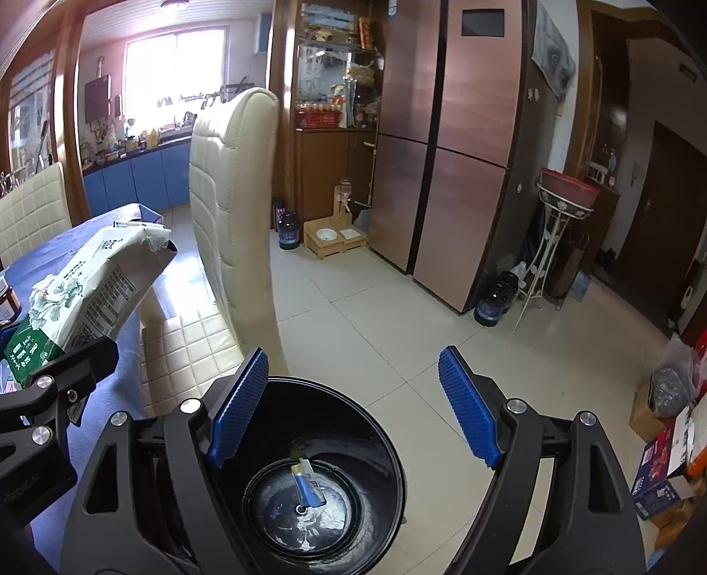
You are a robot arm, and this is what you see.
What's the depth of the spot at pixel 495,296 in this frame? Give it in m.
1.30
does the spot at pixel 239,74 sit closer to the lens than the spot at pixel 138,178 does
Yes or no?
No.
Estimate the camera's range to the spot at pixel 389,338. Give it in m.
1.25
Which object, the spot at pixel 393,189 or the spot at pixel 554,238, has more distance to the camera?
spot at pixel 393,189
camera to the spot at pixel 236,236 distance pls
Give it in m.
0.27
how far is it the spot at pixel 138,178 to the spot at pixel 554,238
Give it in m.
3.64
